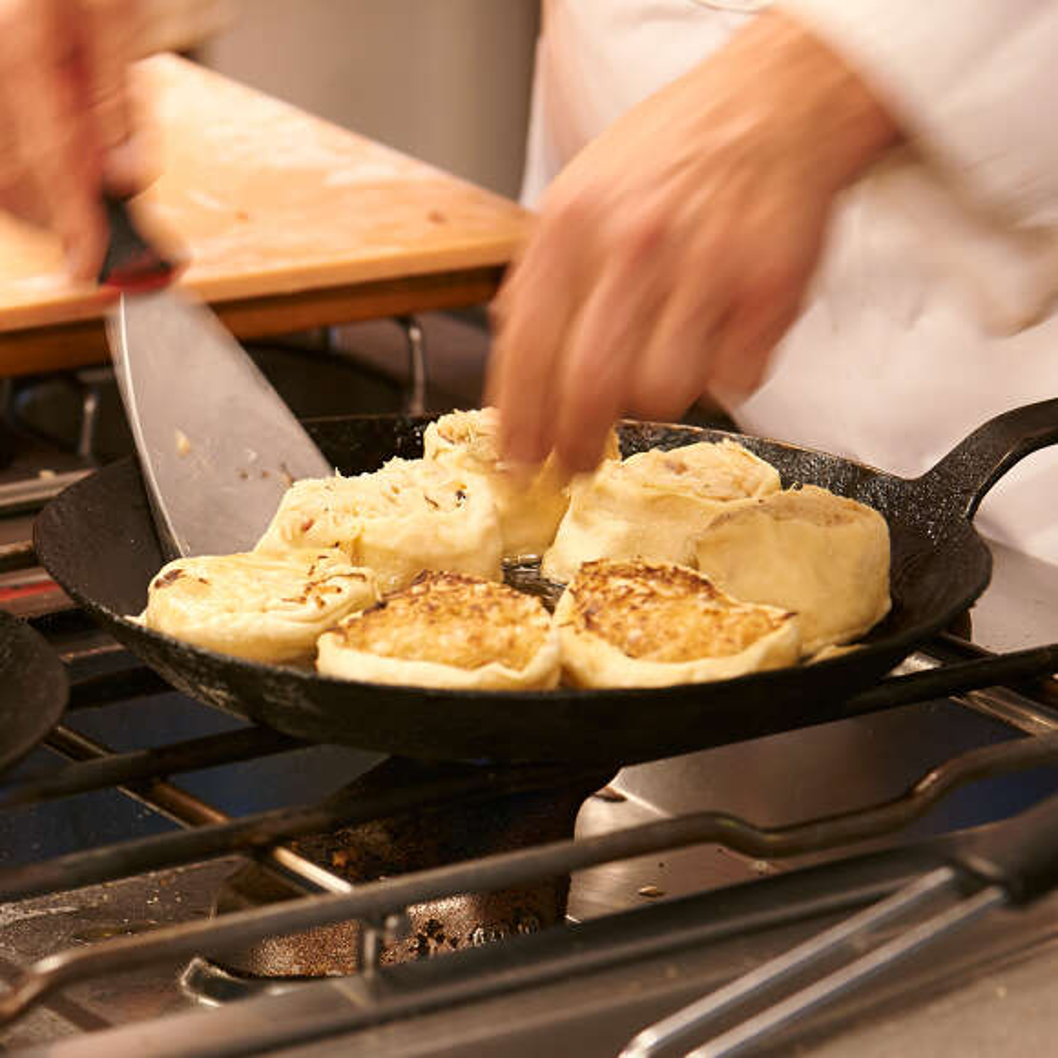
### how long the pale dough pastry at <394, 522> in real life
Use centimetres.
7.0 cm

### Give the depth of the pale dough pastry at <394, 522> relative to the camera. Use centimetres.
79.4 cm

